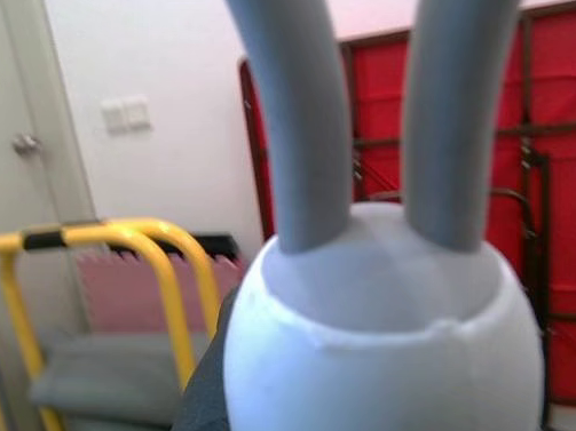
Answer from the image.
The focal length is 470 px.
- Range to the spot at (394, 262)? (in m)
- 0.060 meters
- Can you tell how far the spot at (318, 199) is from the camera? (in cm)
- 6.1 centimeters
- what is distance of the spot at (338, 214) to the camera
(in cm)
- 6.2 centimeters
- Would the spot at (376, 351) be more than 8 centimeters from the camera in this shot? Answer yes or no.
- no
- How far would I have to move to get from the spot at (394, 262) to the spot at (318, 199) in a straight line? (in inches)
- 0.5 inches
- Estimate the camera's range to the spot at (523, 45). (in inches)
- 33.8 inches
